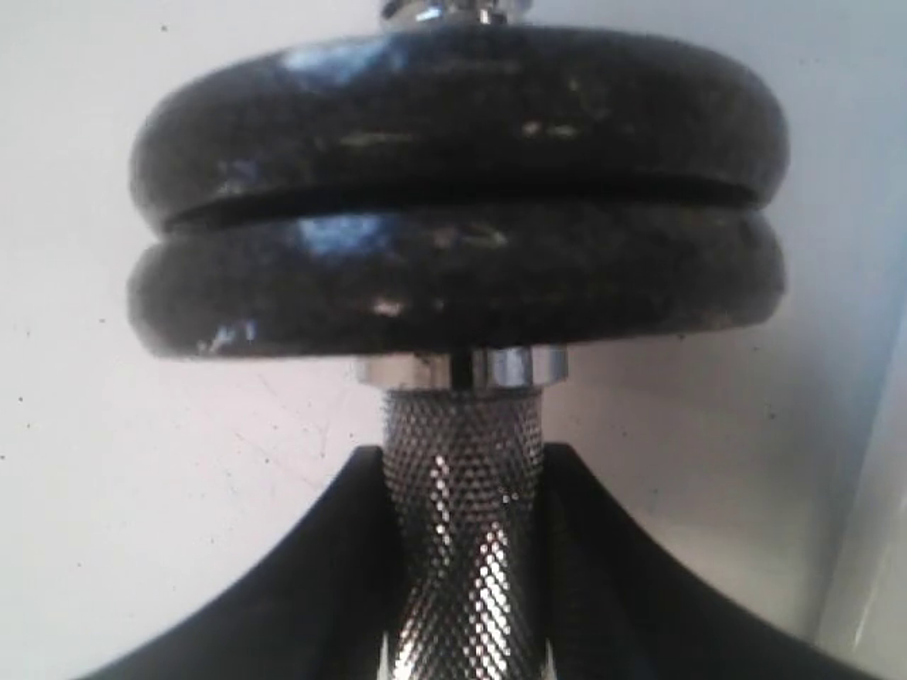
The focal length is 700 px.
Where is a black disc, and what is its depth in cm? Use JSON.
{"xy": [489, 275], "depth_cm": 5.8}
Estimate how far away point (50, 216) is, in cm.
21.1
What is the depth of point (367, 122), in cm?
6.0
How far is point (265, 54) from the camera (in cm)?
18.1
